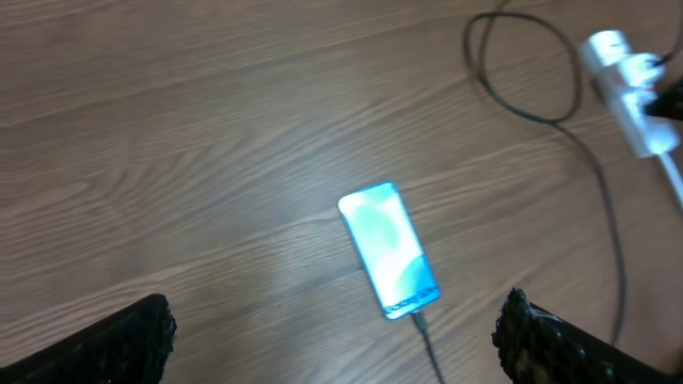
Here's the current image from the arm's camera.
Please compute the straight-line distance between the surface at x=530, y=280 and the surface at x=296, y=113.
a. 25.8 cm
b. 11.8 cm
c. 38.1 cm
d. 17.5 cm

c. 38.1 cm

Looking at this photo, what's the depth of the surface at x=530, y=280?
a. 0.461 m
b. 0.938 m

a. 0.461 m

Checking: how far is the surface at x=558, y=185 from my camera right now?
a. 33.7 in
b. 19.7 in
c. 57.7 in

b. 19.7 in

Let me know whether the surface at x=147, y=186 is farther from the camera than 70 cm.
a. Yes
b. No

b. No

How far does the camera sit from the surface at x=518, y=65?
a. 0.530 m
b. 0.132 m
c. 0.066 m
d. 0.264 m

a. 0.530 m

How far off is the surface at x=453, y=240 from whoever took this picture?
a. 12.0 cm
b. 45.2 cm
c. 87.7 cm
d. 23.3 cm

b. 45.2 cm

